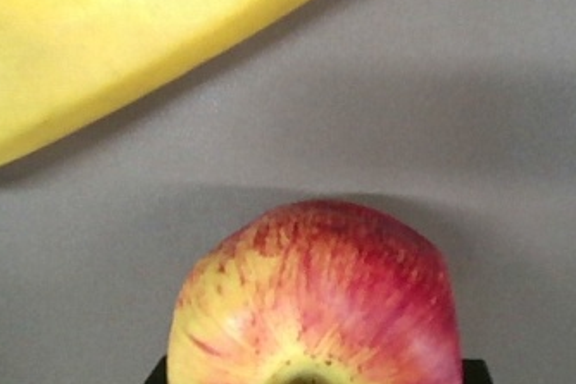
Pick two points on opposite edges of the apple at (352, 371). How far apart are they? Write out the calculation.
Actual size ≈ 6.1 cm
Opposite edges: (168, 371), (461, 371)
Size in the image = 461 - 168 = 293 px
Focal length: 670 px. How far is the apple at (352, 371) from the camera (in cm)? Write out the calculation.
Distance = focal length · actual size / size in the image = 670 · 6.1 / 293 = 13.9 cm
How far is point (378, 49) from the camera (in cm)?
19.0
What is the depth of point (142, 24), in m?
0.16
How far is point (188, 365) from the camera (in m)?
0.14
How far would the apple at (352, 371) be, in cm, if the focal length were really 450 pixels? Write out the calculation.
Distance = focal length · actual size / size in the image = 450 · 6.1 / 293 = 9.4 cm
